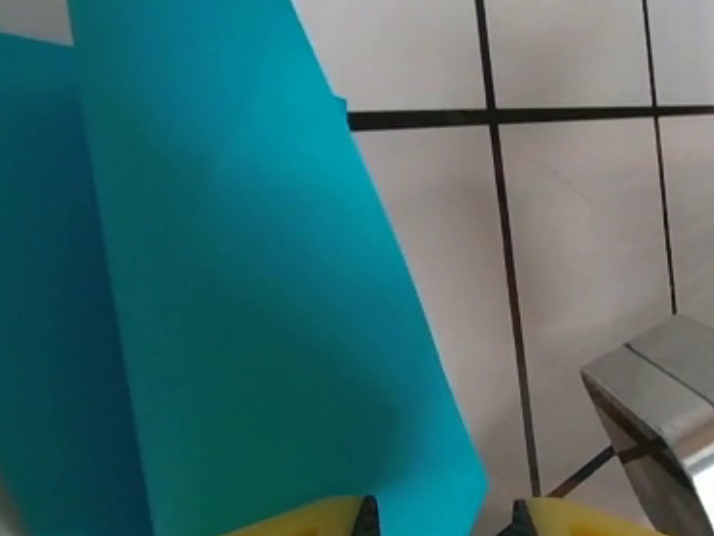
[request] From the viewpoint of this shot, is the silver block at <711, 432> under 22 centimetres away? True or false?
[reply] true
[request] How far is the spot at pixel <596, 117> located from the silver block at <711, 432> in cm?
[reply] around 13.7 centimetres
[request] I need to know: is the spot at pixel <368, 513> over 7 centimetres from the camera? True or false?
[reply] true
